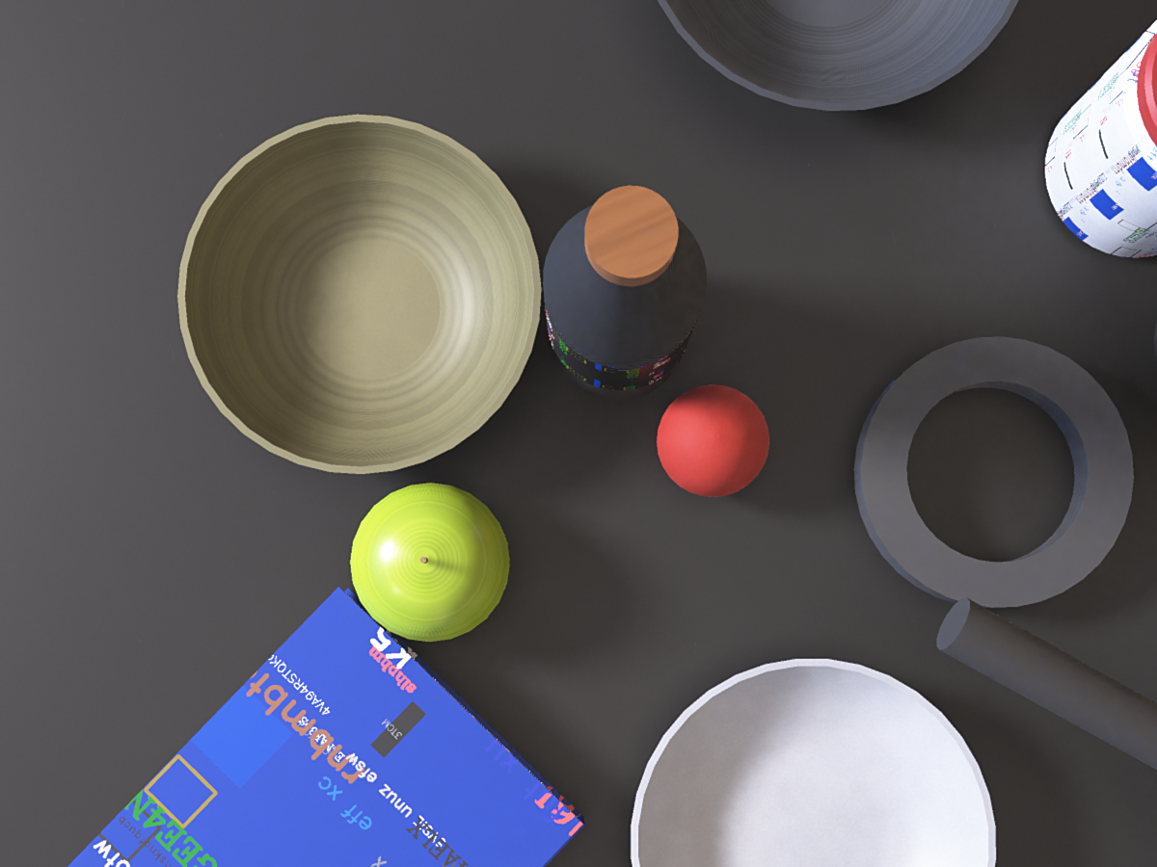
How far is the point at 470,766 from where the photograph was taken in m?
0.833

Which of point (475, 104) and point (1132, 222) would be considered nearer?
point (1132, 222)

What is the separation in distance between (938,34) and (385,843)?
0.413 meters

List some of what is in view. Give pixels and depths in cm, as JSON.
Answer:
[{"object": "ball", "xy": [713, 440], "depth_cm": 83.3}]

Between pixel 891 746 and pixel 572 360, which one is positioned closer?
pixel 572 360

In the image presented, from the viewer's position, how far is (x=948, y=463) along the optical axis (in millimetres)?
879

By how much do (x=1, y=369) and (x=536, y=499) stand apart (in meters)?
0.238

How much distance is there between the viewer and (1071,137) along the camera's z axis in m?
0.838

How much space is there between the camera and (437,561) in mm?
815

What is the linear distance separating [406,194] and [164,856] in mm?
294

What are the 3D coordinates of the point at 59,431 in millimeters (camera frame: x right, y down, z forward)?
(-224, -1, 881)

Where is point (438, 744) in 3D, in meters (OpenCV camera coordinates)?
(-0.057, 0.127, 0.834)

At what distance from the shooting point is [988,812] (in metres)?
0.834

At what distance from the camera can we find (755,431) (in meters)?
0.840

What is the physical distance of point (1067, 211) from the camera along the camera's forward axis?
86.9 cm

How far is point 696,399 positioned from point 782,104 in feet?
0.476

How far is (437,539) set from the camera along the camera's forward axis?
2.681 ft
